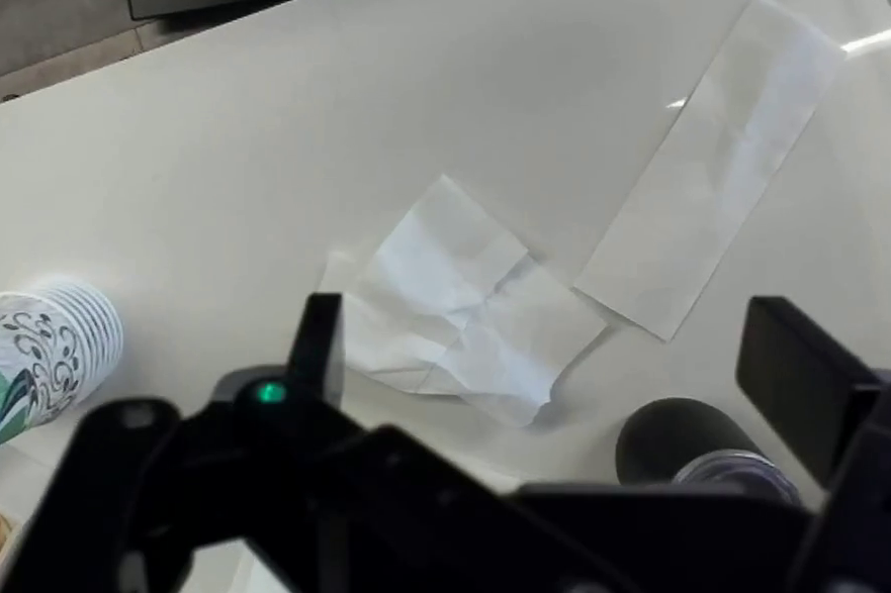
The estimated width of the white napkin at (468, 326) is 160mm.
